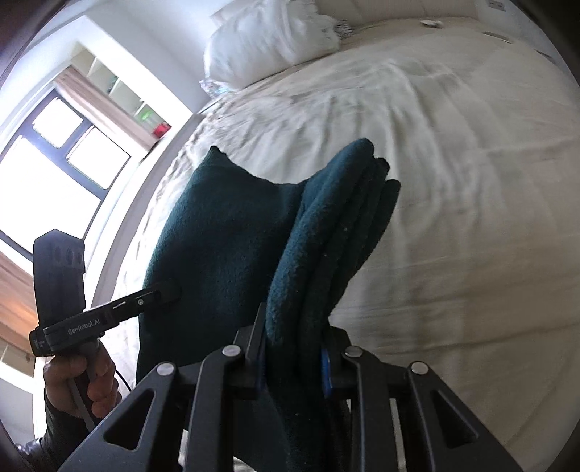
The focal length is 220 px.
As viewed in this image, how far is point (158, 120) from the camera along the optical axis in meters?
1.677

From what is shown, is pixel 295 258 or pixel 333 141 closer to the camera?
pixel 295 258

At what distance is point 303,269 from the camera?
9.1 centimetres

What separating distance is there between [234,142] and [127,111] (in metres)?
2.164

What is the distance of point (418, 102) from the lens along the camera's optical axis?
0.296m

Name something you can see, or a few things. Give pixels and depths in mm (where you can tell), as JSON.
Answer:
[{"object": "garment", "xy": [326, 236], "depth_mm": 96}, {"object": "bright window", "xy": [54, 163]}, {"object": "bed", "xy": [453, 182], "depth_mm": 211}]

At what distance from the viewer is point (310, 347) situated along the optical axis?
0.085 meters

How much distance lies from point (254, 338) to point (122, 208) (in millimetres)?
1786

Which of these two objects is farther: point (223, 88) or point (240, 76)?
point (223, 88)

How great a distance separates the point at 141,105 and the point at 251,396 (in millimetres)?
2565

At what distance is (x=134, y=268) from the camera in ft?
1.701

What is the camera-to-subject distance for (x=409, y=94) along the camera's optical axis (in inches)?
12.52

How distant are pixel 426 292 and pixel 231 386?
19.4 centimetres

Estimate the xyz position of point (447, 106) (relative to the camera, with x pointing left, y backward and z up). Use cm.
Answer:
(-27.8, -26.1, 26.2)

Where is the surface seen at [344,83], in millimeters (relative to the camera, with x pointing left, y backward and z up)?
(-140, -453, 448)

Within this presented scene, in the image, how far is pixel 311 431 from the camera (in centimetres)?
8.0

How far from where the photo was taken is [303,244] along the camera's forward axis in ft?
0.310

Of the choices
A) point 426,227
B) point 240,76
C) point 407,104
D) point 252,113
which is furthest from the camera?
point 240,76
